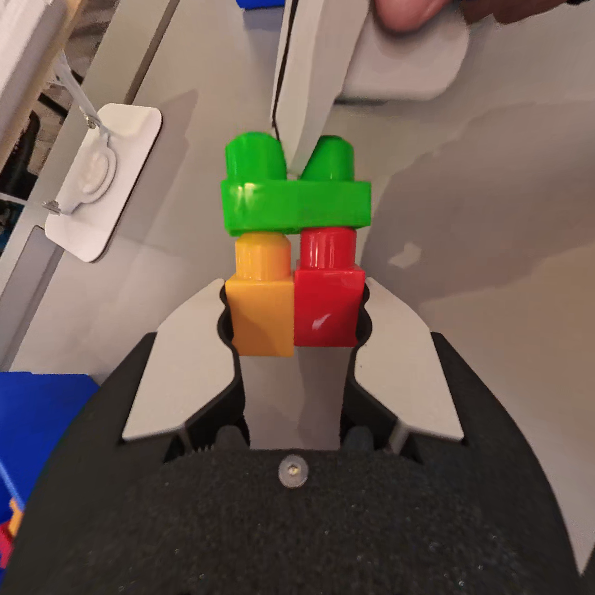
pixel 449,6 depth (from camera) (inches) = 3.1
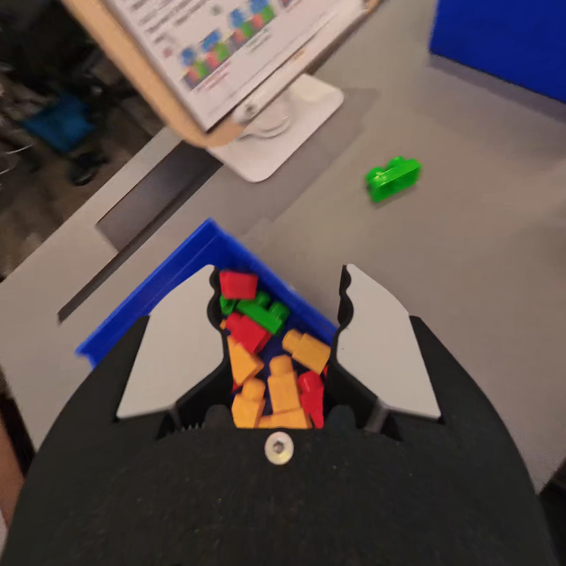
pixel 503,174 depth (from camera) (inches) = 12.6
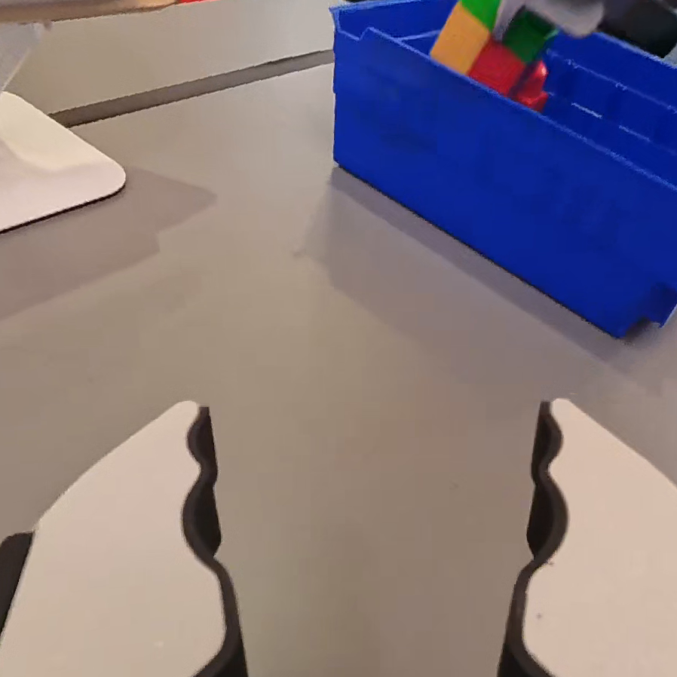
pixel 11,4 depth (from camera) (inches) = 12.7
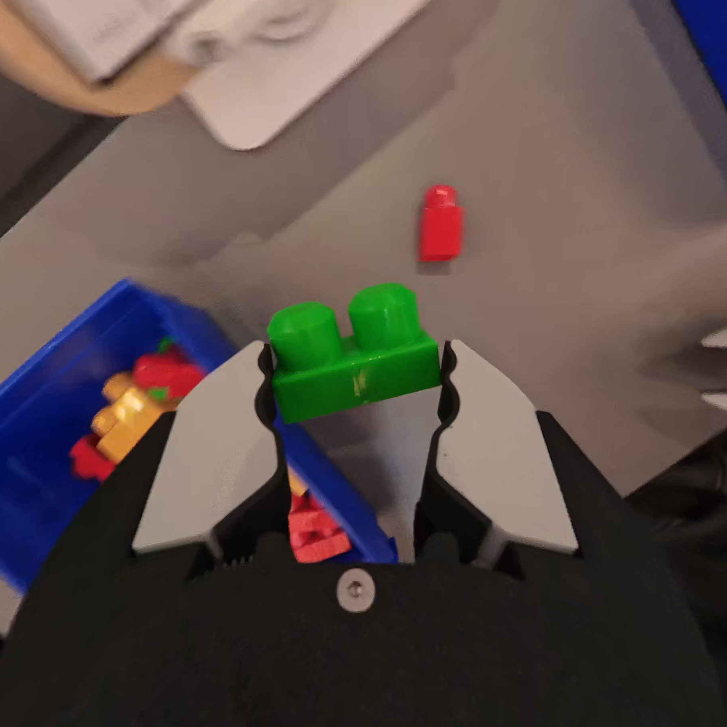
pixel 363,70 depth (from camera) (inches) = 11.0
